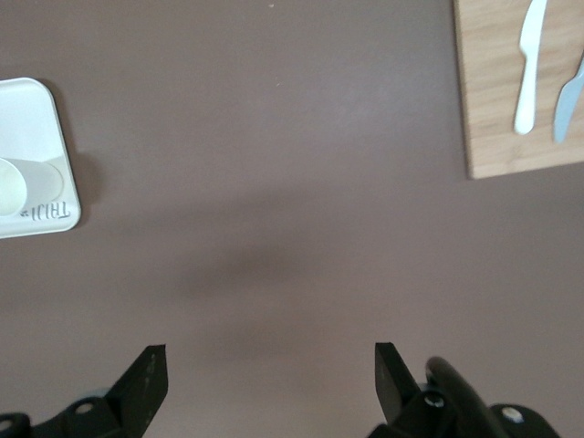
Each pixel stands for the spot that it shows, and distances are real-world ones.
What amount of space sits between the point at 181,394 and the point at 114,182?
0.363 metres

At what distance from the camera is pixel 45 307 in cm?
57.0

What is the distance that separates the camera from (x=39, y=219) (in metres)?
0.529

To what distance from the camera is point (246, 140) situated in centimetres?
49.6

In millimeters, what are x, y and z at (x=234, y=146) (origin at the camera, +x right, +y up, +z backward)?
(-83, 105, -499)

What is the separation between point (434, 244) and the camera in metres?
0.511

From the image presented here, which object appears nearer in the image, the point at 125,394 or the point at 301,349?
the point at 125,394

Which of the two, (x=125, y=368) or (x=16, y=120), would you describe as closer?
(x=16, y=120)

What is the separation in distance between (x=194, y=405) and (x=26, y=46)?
59.9 cm

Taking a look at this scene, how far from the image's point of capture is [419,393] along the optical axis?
108mm

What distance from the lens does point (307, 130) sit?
489 mm

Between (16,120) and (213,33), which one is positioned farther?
(16,120)

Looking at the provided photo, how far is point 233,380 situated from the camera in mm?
578

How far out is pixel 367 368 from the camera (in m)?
0.559

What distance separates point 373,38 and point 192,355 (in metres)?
0.543

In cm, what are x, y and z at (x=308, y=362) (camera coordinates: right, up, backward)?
(2.4, -22.7, -56.2)

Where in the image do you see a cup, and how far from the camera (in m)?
(12, 186), 0.464 m

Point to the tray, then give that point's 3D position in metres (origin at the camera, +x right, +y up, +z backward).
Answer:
[37, 119], at (-0.367, 0.145, -0.501)

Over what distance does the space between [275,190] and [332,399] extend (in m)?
0.354
